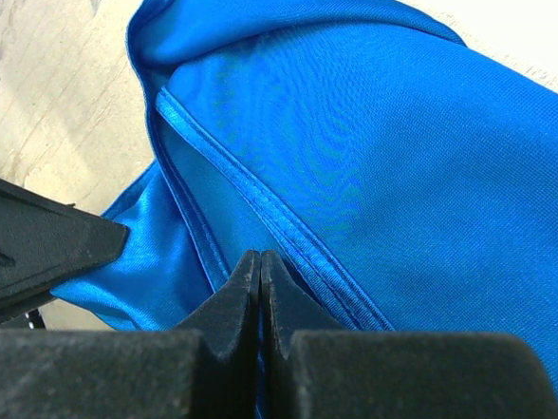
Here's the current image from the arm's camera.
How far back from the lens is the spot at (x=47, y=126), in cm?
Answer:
Estimated at 26.9 cm.
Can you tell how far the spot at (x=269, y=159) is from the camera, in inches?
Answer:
Its depth is about 5.9 in.
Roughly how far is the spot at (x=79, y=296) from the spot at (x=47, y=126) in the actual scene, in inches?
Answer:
Straight line: 7.2 in.
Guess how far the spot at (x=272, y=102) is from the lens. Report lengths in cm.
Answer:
15.2 cm, roughly.
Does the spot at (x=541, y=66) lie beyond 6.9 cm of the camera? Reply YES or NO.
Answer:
YES.
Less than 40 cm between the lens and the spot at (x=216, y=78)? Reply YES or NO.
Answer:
YES.
